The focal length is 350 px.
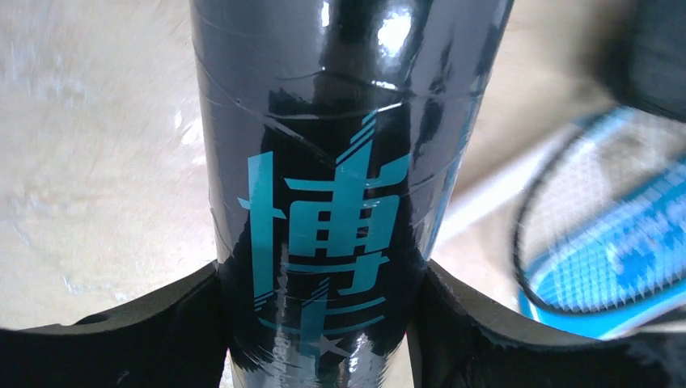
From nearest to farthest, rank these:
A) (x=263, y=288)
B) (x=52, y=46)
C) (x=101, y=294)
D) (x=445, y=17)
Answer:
(x=445, y=17) < (x=263, y=288) < (x=52, y=46) < (x=101, y=294)

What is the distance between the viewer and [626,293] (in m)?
0.318

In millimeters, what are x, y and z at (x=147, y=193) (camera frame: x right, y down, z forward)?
(-149, -3, 257)

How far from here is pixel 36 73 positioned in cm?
23.1

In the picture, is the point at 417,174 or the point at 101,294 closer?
the point at 417,174

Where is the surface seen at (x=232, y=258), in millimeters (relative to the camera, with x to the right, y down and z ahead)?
(-30, 16, 89)

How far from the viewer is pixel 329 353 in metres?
0.094

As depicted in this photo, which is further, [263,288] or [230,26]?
[263,288]

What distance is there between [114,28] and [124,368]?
0.253m

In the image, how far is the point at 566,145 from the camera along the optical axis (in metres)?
0.254

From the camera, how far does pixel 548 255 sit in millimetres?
300

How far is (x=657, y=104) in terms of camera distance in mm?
234

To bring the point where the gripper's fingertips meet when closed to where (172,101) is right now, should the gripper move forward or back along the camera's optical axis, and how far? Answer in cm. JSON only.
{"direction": "forward", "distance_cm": 9.9}

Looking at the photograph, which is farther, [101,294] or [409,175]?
[101,294]

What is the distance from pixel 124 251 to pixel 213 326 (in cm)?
20.8

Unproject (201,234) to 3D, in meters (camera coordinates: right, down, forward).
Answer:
(-0.114, 0.029, 0.269)

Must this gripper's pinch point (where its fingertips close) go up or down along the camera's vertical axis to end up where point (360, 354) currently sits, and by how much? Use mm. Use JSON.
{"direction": "down", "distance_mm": 19}

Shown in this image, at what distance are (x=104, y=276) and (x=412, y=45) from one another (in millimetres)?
298

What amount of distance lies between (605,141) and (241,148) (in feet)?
0.955

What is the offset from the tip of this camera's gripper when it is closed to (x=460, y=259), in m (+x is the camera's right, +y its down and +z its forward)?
(0.107, 0.030, 0.159)

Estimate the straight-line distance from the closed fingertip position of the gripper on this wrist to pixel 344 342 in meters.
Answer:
0.058

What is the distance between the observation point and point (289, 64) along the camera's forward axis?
0.061 meters

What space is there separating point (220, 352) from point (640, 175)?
0.334 meters

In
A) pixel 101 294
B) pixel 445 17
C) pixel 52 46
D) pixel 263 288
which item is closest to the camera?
pixel 445 17

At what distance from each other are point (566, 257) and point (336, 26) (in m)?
0.320

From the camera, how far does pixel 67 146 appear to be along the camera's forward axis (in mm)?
243

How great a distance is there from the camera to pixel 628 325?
326mm
